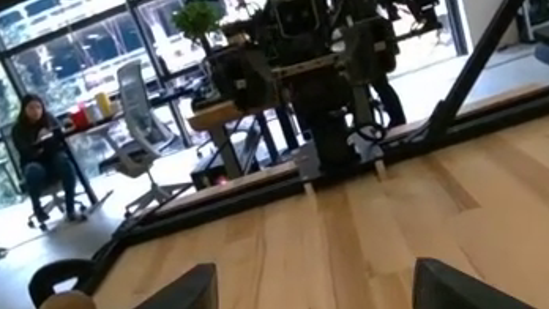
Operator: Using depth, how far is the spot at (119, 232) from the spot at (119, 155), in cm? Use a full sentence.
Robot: The distance of the spot at (119, 232) from the spot at (119, 155) is about 286.3 centimeters.
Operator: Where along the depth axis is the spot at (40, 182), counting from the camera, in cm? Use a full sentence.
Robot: The spot at (40, 182) sits 403.8 centimeters from the camera.
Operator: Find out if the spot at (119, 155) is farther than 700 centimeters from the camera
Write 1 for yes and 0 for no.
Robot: 0
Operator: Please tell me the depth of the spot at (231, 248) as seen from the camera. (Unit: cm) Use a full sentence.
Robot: The spot at (231, 248) lies at roughly 65.3 centimeters from the camera.
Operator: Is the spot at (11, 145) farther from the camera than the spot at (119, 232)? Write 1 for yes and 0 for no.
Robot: 1
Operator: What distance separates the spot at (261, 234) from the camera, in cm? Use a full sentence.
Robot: The spot at (261, 234) sits 66.6 centimeters from the camera.
